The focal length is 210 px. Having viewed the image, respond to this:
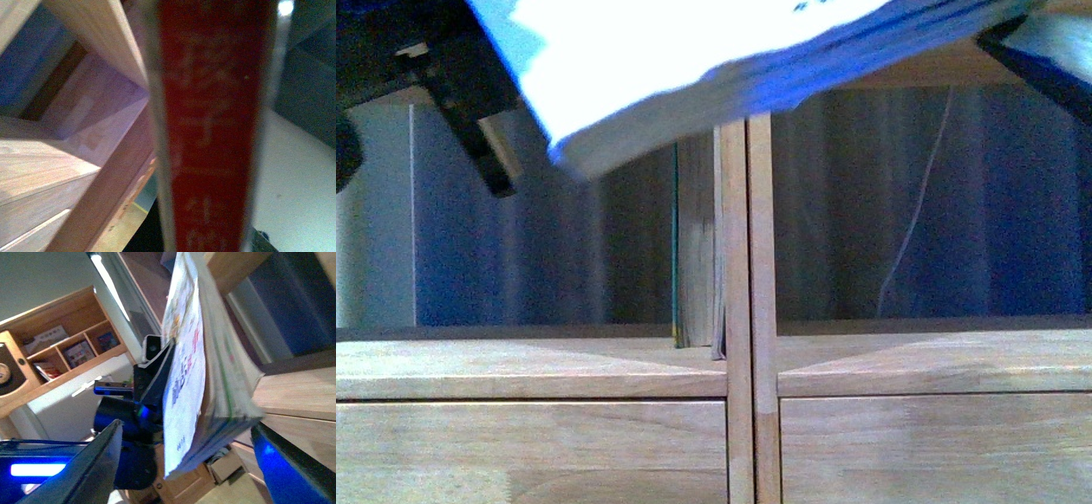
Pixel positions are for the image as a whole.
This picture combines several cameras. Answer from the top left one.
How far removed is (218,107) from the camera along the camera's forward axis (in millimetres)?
55

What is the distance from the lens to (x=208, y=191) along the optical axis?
0.195ft

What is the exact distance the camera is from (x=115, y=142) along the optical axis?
726 mm

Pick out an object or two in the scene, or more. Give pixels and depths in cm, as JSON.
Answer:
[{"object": "red block", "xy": [209, 131], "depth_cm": 5.7}]

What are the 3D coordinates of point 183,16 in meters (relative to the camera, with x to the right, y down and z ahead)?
(0.004, -0.029, 0.053)

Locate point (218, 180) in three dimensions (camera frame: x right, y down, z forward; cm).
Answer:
(1.4, 1.4, 5.9)

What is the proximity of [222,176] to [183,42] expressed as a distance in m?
0.038

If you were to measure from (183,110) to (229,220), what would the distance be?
0.034 metres

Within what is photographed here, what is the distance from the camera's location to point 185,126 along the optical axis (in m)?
0.058

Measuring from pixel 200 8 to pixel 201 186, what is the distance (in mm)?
47

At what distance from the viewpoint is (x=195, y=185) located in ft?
0.197

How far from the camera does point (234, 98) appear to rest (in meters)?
0.054

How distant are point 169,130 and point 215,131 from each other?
13 millimetres

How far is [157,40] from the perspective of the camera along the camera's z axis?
0.180 ft

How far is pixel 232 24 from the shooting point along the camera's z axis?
51 millimetres
